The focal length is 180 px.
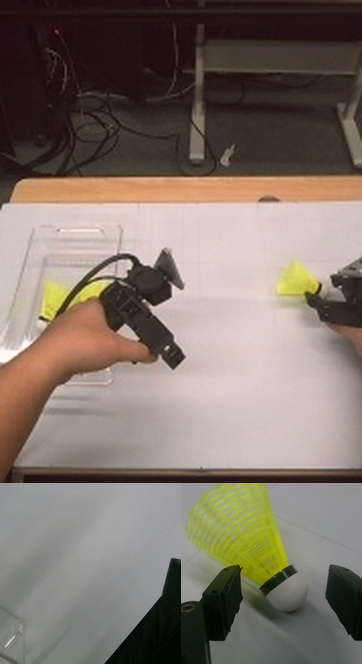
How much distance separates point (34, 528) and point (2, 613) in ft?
0.31

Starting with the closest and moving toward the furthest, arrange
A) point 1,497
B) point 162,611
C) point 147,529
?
point 1,497 < point 147,529 < point 162,611

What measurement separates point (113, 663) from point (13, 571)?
0.22m

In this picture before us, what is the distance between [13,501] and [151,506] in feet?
0.50

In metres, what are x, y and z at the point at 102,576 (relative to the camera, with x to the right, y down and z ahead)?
(0.013, 0.004, 0.204)

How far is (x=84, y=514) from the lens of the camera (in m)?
0.18

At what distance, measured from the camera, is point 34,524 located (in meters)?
0.17

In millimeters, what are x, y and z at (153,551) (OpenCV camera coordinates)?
(76, -26, 222)

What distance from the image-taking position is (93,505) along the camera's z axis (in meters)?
0.19

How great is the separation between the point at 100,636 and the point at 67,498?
0.537 ft

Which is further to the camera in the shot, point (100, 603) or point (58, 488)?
point (100, 603)

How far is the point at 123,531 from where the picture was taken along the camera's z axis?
20.4 cm

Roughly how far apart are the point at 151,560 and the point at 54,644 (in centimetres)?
15.3

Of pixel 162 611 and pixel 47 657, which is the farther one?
pixel 162 611

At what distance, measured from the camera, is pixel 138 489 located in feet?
0.66

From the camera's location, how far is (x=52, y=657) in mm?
200

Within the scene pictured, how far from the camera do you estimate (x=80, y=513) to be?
7.23 inches

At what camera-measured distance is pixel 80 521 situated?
185 mm

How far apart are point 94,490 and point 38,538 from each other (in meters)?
0.08

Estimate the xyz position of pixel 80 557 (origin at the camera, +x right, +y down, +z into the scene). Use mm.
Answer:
(-12, -18, 191)

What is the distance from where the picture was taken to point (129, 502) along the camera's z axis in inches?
7.88

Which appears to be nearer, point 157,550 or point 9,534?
point 9,534

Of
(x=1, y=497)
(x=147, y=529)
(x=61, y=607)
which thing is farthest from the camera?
(x=147, y=529)
